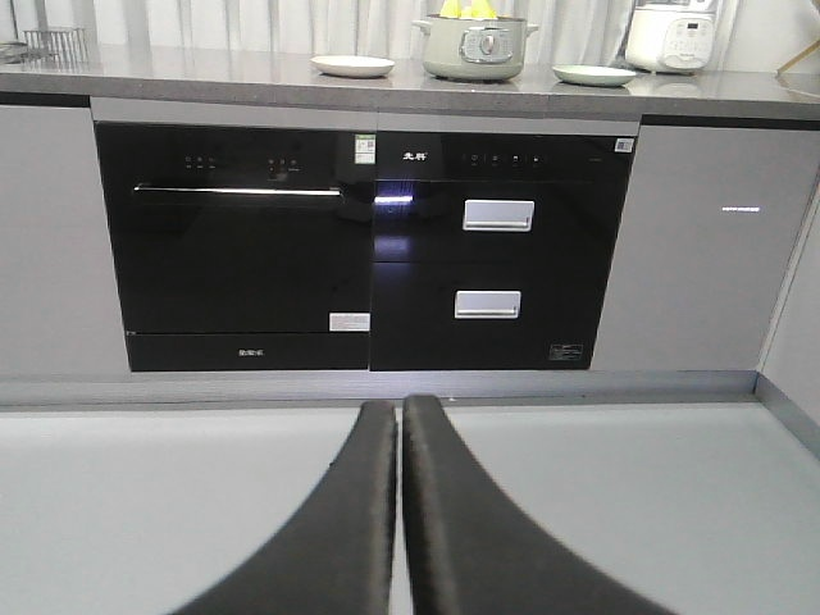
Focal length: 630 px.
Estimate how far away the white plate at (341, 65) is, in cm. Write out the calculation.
Real span ≈ 17.8 cm
Opposite edges: (312, 64), (390, 68)
Span in the image = √((390 - 312)² + (68 - 64)²) = 78 px
Distance from the camera = focal length · real span / span in the image = 630 · 17.8 / 78 = 143.8 cm
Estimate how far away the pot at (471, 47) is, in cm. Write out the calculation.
Real span ≈ 22.5 cm
Opposite edges: (426, 46), (525, 50)
Span in the image = √((525 - 426)² + (50 - 46)²) = 99 px
Distance from the camera = focal length · real span / span in the image = 630 · 22.5 / 99 = 143.2 cm
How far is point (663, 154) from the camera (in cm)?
144.6
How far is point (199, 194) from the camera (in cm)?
138.9
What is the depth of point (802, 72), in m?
1.98
